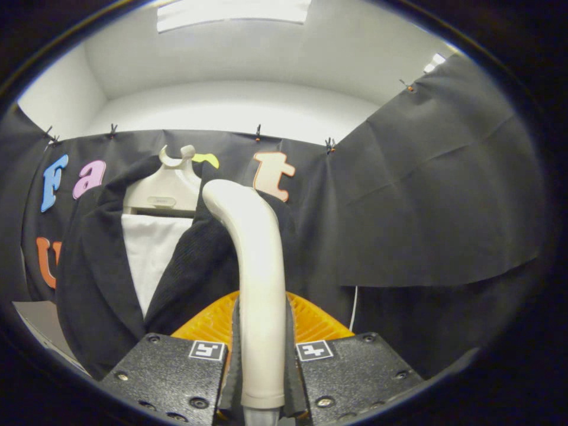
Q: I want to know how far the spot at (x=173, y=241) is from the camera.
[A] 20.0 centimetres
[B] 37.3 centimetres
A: [A]
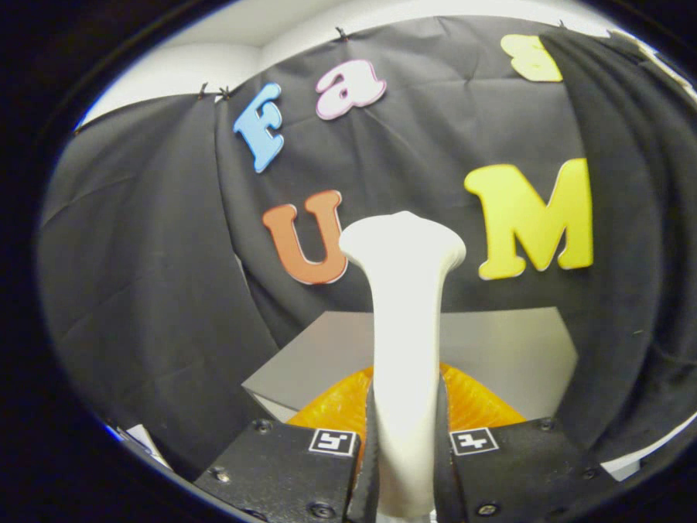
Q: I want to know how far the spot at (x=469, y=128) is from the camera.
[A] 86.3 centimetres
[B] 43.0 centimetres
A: [B]
